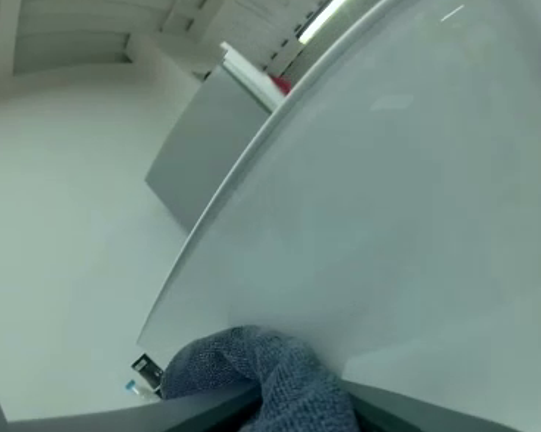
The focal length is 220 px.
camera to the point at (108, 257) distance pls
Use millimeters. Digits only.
723

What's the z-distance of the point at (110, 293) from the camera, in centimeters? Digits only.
65.7

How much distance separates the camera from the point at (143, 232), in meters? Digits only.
0.861

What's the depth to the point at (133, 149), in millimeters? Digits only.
1087

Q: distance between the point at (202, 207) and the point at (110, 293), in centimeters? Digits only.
43.1

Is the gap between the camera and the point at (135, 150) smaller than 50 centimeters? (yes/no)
No.

